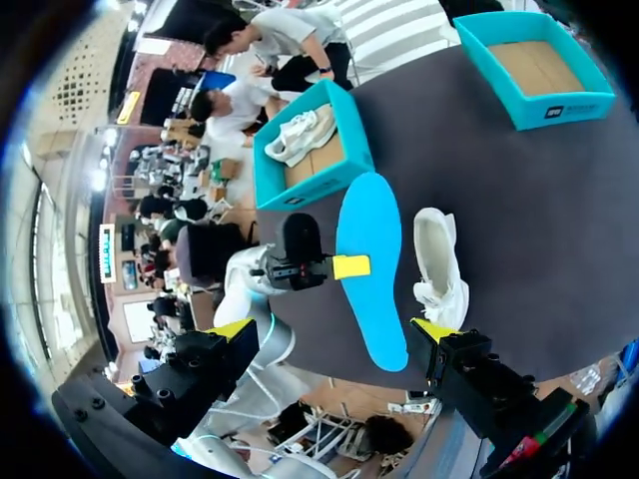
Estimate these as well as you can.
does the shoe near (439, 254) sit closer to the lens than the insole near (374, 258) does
no
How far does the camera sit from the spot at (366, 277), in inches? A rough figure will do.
9 in from the camera.
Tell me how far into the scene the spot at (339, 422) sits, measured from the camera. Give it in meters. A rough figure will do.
Approximately 1.63 m.
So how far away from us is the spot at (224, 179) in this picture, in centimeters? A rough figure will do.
Looks like 258 cm.
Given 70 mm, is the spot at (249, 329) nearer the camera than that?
no
